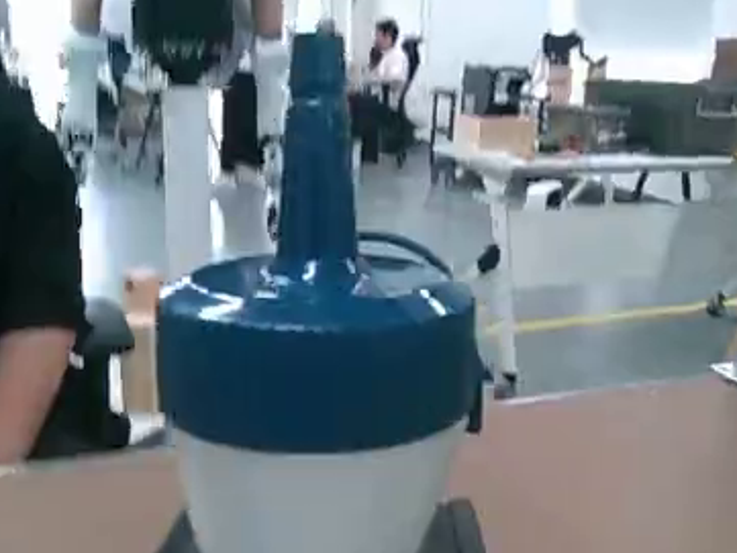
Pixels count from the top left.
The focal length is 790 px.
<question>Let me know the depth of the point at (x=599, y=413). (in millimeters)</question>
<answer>651 millimeters</answer>
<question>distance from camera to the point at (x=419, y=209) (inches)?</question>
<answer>207.5 inches</answer>
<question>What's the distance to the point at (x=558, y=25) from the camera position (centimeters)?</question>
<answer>564.6 centimeters</answer>
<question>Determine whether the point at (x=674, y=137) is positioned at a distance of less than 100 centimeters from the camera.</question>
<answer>No</answer>
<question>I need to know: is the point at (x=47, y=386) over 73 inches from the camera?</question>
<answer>No</answer>
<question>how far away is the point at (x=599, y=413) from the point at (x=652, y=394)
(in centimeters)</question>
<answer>7.2 centimeters</answer>
